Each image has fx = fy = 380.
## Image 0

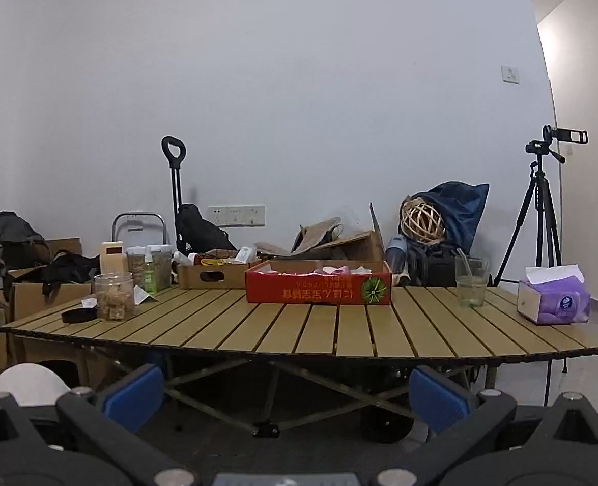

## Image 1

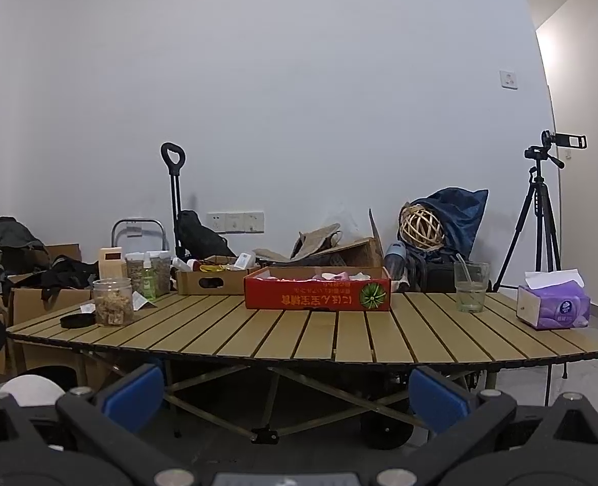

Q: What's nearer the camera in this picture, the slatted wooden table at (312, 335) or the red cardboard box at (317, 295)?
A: slatted wooden table
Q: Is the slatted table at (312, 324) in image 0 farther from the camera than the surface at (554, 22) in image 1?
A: No
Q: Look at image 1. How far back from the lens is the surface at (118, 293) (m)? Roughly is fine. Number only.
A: 0.7
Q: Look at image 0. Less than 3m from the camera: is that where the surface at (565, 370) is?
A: Yes
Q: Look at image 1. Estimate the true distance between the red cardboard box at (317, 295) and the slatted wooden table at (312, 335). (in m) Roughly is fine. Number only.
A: 0.2
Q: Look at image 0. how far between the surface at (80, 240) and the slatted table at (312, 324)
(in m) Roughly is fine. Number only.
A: 1.6
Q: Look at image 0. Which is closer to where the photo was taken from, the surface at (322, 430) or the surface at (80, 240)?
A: surface at (322, 430)
